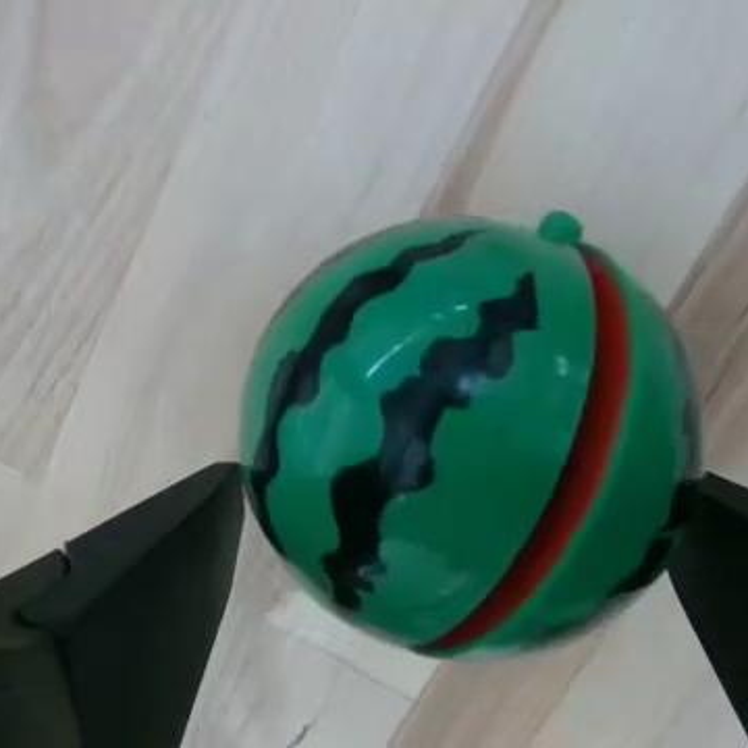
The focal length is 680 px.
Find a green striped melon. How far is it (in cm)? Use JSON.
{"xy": [472, 435], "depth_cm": 7.7}
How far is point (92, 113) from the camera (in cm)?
12.8
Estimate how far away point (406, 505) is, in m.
0.079
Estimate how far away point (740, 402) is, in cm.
12.3
